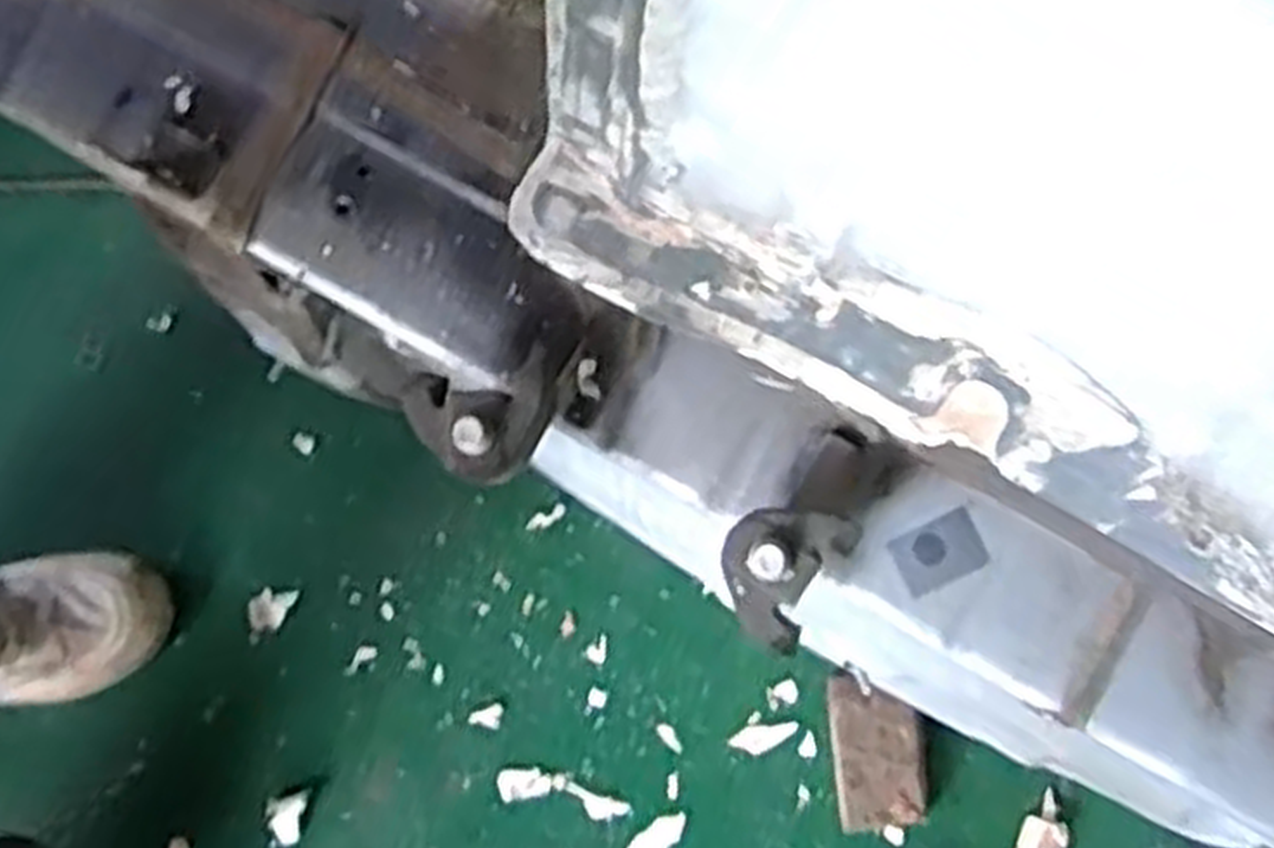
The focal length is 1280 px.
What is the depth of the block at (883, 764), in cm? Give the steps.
Edge pixels: (850, 676), (864, 834)
Real size ≈ 11.8 cm
Size in pixels = √((864 − 850)² + (834 − 676)²) = 159 px
Distance = focal length × real size ÷ size in pixels = 1280 × 11.8 ÷ 159 = 95.0 cm
